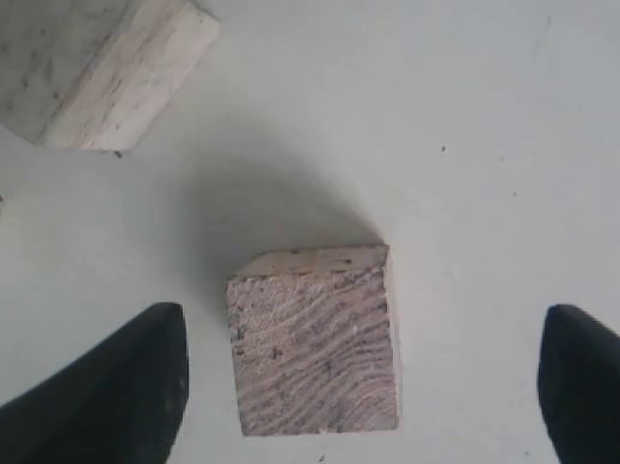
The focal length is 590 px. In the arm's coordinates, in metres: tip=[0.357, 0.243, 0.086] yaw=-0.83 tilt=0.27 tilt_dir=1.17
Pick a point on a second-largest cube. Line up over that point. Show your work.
Second-largest cube: pixel (84, 45)
Going straight down, the gripper lands at: (385, 275)
Error right in the picture: about -0.087 m
Error up in the picture: about 0.065 m
Picture right, in the arm's axes = (cos(yaw), sin(yaw)) = (cos(-0.83), sin(-0.83)) = (0.675, -0.738)
Picture up, in the arm's axes = (-sin(yaw), cos(yaw)) = (0.738, 0.675)
Move = error right * picture right + error up * picture up = -0.087 * (0.675, -0.738) + 0.065 * (0.738, 0.675) = (-0.011, 0.108) m
New position = tip + move = (0.357, 0.243) + (-0.011, 0.108) = (0.346, 0.351) m
Length of the move = sqrt((-0.011)^2 + 0.108^2) = 0.109 m
Lined up before the move (within 0.02 m)? 0.109 >= 0.02, so no
